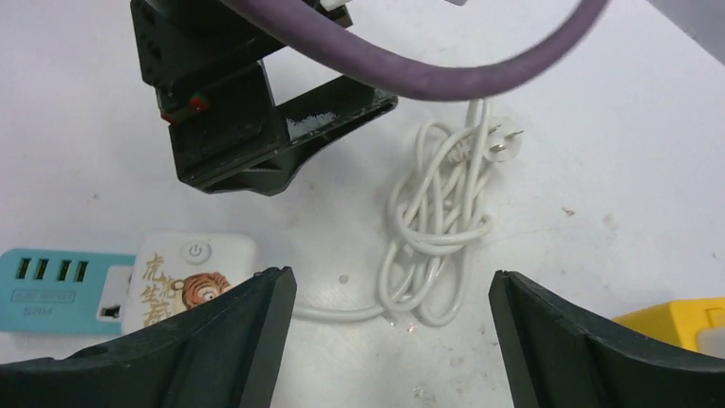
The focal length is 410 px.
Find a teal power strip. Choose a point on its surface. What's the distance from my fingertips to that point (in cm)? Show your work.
Where the fingertips would meet: pixel (390, 277), depth ≈ 14.9 cm
Teal power strip: pixel (63, 287), depth ≈ 24.3 cm
Forward = object depth − fingertip depth = 24.3 − 14.9 = 9.4 cm
Right of the fingertips ≈ -19.8 cm
Down from the fingertips ≈ 1.8 cm
Straight-line distance = √(forward² + right² + down²) = √(9.4² + (-19.8)² + 1.8²) = 22.0 cm
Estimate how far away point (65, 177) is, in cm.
29.3
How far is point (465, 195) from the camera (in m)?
0.31
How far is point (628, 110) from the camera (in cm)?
39.9
